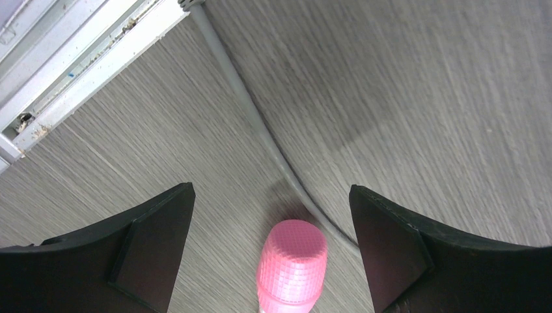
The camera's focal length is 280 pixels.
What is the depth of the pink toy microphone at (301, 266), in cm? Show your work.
True size ≈ 4.1 cm
Opposite edges: (258, 266), (325, 266)
Size in the image = 325 - 258 = 67 px
Distance from the camera = focal length × true size / size in the image = 280 × 4.1 / 67 = 17.1 cm
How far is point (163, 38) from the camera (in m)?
0.147
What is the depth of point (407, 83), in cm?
15.1
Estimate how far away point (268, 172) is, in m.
0.180
